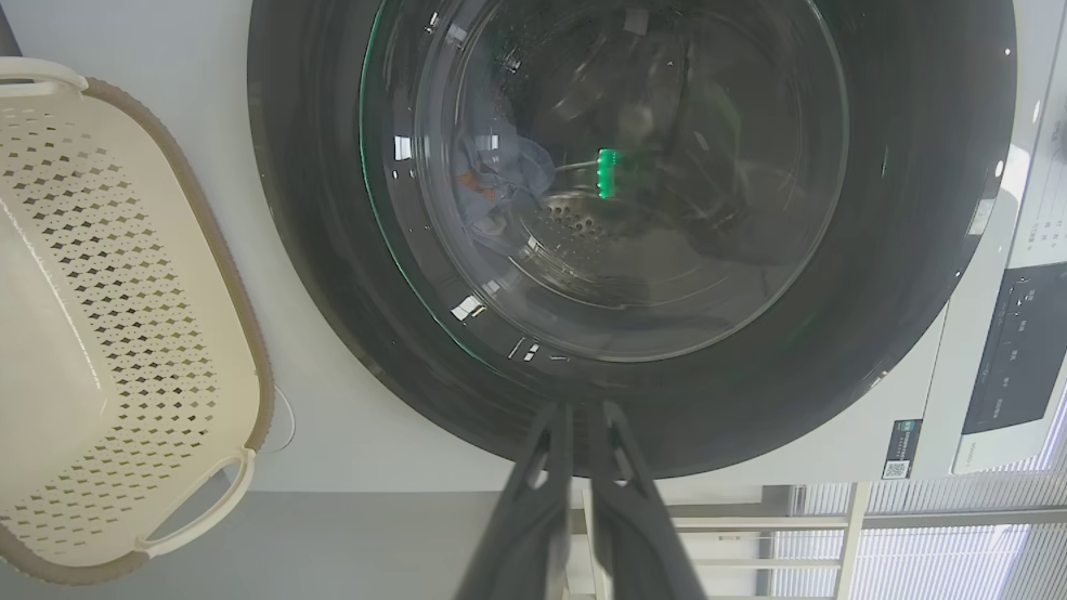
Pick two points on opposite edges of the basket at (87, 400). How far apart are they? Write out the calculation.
Physical size ≈ 31.1 cm
Endpoints: (87, 80), (87, 583)
Size in pixels = 583 − 80 = 503 px
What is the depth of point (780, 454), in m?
0.466
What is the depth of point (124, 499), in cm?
38.2
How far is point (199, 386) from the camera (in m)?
0.463
